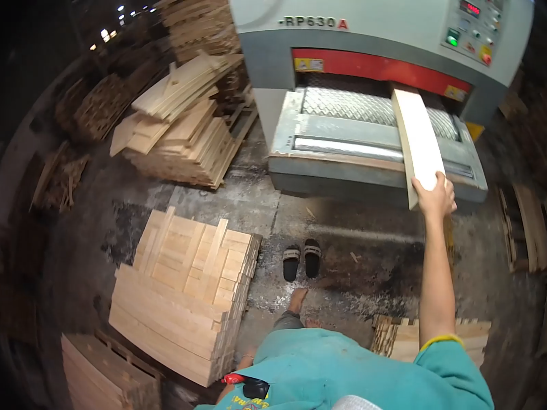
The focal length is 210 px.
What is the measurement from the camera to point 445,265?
0.309m

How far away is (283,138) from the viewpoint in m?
0.648

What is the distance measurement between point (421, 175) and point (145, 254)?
158.0 centimetres

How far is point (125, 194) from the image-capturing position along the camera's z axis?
73.86 inches

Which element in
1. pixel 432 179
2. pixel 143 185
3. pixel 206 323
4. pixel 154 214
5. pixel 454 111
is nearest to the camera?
pixel 432 179

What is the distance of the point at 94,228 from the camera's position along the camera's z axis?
1911mm

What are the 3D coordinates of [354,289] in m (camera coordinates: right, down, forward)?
(0.532, 0.561, 1.246)

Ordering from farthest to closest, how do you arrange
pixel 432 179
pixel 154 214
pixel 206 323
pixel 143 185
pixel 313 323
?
1. pixel 143 185
2. pixel 154 214
3. pixel 313 323
4. pixel 206 323
5. pixel 432 179

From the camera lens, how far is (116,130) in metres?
1.358

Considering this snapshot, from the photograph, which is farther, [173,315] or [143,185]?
[143,185]

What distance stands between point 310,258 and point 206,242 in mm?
697

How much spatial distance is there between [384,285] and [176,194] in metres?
1.896

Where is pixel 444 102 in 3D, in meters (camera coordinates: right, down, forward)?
(0.765, -0.477, 0.628)

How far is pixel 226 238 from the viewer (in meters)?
1.234

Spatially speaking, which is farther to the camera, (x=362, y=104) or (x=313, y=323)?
(x=313, y=323)

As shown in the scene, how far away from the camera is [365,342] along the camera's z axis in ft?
3.497

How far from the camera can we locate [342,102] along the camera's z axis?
26.85 inches

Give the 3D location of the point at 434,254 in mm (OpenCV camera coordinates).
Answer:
(329, 102, 332)

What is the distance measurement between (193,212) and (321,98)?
1.412 m

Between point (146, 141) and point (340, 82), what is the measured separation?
1.227m

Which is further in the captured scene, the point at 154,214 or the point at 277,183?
the point at 154,214

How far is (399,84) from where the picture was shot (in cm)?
64.6

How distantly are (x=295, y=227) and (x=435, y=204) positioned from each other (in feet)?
3.924
